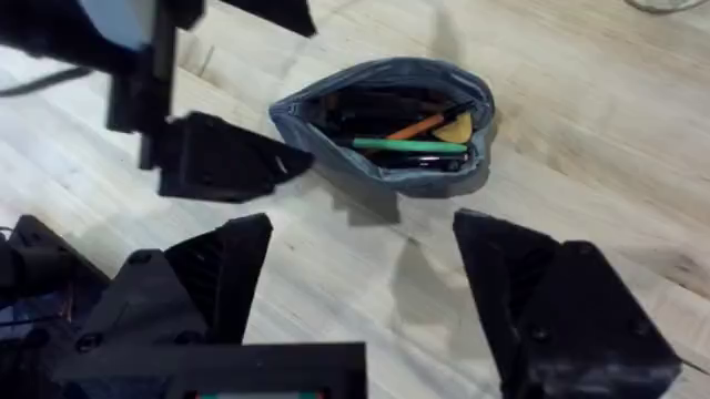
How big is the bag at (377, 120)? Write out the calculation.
Actual size ≈ 21.1 cm
Opposite edges: (273, 104), (485, 137)
Size in pixels = √((485 - 273)² + (137 - 104)²) = 215 px
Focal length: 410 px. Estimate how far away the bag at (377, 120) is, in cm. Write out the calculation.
Depth = focal length · actual size / size in pixels = 410 · 21.1 / 215 = 40.2 cm
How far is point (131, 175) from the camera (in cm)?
54.5
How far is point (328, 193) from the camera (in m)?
0.467
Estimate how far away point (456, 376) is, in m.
0.407
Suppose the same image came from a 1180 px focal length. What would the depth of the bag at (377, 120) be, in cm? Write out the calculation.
Depth = focal length · actual size / size in pixels = 1180 · 21.1 / 215 = 115.8 cm
